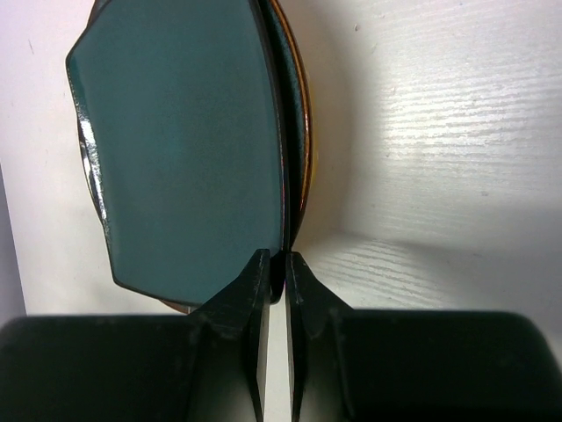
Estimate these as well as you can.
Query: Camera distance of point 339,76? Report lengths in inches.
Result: The distance from the camera to point 339,76 is 7 inches.
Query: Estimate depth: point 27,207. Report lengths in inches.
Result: The camera is separated from point 27,207 by 19 inches.
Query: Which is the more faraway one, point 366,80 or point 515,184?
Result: Comparing point 366,80 with point 515,184, the object at greater depth is point 366,80.
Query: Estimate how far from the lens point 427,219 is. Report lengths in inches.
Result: In camera coordinates, point 427,219 has a depth of 6 inches.
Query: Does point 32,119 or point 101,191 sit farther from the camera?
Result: From the camera's viewpoint, the farther of point 32,119 and point 101,191 is point 32,119.
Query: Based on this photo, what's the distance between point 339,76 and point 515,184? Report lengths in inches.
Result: Measured in 3D, the distance from point 339,76 to point 515,184 is 4 inches.
